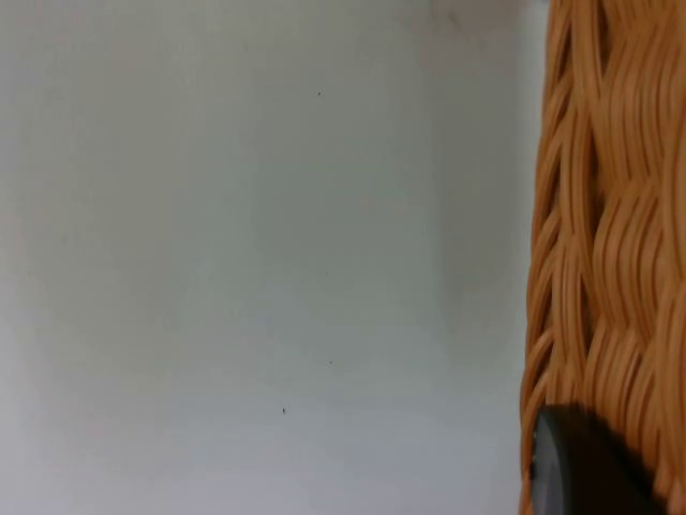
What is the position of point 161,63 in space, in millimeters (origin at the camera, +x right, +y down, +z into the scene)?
(-70, -77, 250)

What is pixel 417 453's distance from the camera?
0.31 m

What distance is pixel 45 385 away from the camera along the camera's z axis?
0.799 ft

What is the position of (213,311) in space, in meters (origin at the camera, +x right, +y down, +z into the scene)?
(-0.054, 0.017, 0.267)

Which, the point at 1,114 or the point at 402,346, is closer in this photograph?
the point at 1,114

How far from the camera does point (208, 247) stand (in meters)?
0.26

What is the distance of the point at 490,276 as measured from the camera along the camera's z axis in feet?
1.05

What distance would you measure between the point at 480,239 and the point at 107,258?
169 mm

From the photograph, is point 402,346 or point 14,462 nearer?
point 14,462

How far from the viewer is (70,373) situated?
0.25m

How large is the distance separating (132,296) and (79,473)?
0.07 meters

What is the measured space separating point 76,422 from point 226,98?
0.448 feet

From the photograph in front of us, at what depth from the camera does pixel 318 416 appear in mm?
289

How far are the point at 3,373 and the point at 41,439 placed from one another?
28 millimetres

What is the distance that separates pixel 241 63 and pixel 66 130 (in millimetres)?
71

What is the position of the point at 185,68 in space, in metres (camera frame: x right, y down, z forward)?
(-0.062, -0.077, 0.254)

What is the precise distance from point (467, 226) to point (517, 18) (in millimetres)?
101

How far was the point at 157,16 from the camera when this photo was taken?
248 mm

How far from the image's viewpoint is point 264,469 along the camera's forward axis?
281 millimetres

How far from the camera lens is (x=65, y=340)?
0.24 m

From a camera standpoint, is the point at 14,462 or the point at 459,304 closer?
the point at 14,462
